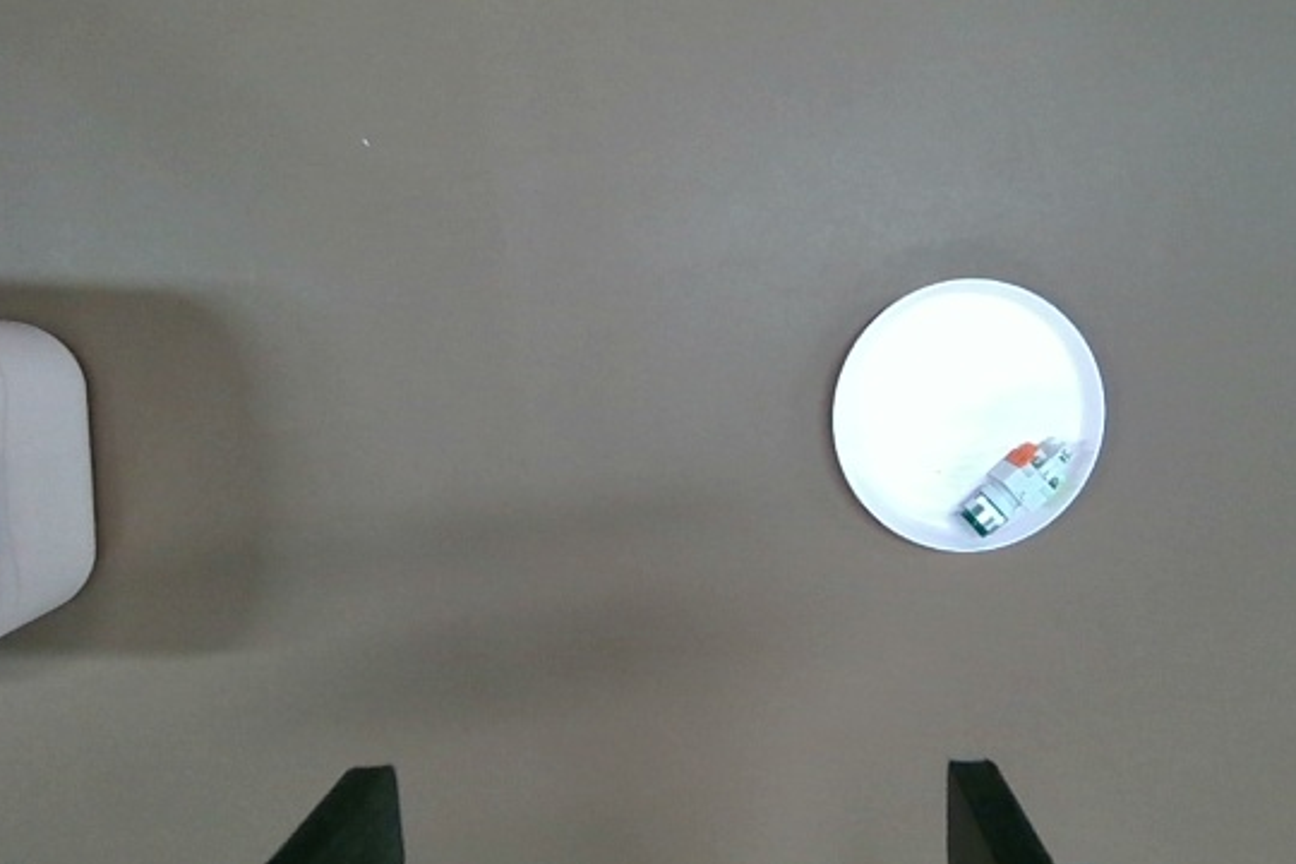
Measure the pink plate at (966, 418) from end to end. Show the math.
True span ≈ 18.7 cm
Edges: (831, 416), (1105, 416)
Span in pixels = 1105 - 831 = 274 px
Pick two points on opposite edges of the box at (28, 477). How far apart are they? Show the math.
True span ≈ 18.7 cm
Edges: (28, 325), (28, 622)
Span in pixels = 622 - 325 = 297 px
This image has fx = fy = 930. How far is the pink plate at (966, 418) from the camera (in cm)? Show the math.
Depth = focal length · true span / span in pixels = 930 · 18.7 / 274 = 63.5 cm
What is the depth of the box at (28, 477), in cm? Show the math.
Depth = focal length · true span / span in pixels = 930 · 18.7 / 297 = 58.6 cm
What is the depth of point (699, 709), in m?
0.658
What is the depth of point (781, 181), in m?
0.620
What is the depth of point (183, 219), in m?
0.613
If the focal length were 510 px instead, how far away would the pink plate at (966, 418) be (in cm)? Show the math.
Depth = focal length · true span / span in pixels = 510 · 18.7 / 274 = 34.8 cm
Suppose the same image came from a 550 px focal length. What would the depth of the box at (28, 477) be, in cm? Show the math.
Depth = focal length · true span / span in pixels = 550 · 18.7 / 297 = 34.6 cm
